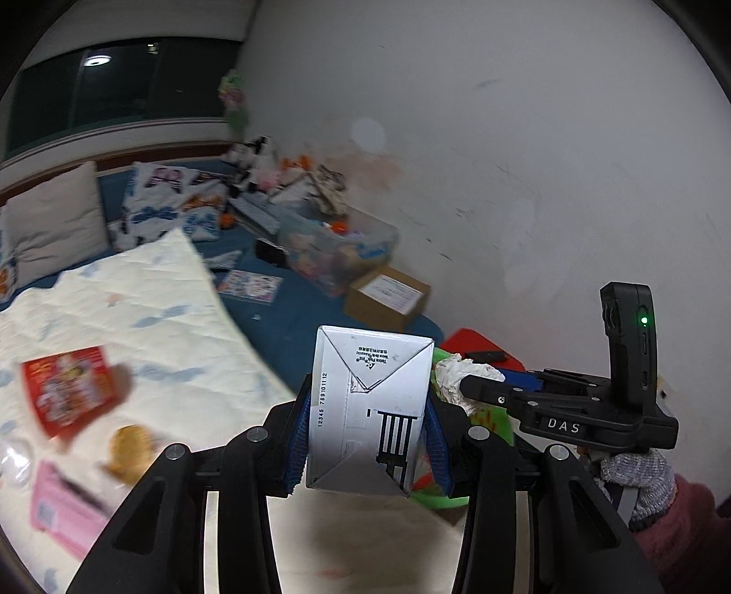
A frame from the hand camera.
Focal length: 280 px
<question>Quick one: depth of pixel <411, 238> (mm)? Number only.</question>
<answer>1042</answer>
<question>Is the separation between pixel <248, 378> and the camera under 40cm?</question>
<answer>Yep</answer>
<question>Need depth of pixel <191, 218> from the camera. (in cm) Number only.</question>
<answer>115.2</answer>
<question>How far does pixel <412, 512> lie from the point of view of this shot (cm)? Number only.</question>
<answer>20.1</answer>
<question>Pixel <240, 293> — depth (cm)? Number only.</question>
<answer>90.2</answer>
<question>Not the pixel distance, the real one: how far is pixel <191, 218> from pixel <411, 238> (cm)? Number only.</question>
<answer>106.0</answer>
